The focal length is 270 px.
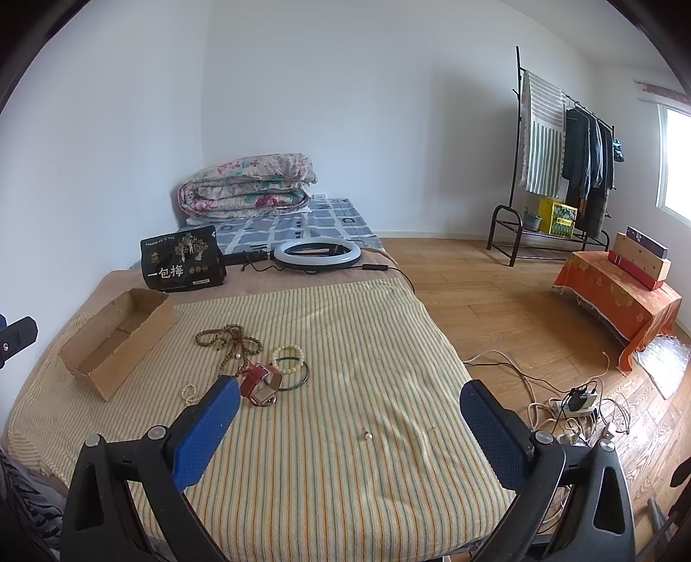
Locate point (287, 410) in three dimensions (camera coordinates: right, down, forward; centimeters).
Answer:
(-8.1, 14.7, 33.0)

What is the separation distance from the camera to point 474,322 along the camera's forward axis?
1.057m

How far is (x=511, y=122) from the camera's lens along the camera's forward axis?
1508 mm

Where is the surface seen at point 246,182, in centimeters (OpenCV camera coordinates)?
(-51.1, -60.0, 118.8)

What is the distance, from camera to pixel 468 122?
1527mm

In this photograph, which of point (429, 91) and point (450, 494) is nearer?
point (450, 494)

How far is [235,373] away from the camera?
14.49 inches

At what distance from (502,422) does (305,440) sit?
10.92 inches

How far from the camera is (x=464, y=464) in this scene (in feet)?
0.834

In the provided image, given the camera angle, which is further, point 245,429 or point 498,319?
point 498,319

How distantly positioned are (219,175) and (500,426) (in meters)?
1.418

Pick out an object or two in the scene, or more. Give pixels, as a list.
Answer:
- red-strapped watch (259,383)
- dark bangle (298,376)
- pale bead bracelet (288,351)

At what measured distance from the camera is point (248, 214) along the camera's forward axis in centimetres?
127.2

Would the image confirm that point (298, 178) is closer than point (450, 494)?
No

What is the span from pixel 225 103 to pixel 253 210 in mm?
910

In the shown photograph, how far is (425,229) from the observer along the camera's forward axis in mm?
1972

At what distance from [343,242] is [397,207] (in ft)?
3.950

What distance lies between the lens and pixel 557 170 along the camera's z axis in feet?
4.457
